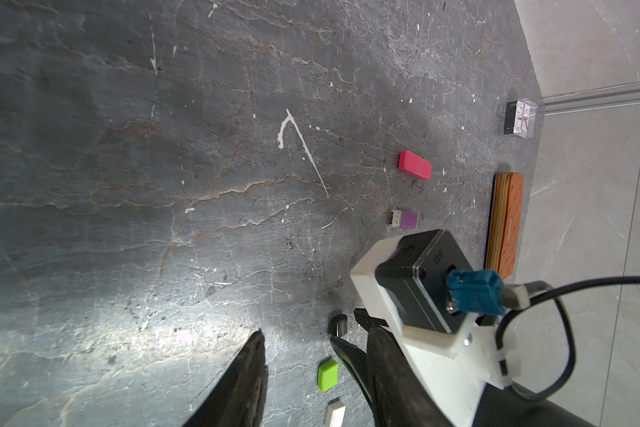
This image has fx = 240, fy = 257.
- From where the fingers are now, what move reaches the pink usb cap @ (x=412, y=163)? Give all three directions.
- right 98 mm, up 13 mm, forward 185 mm
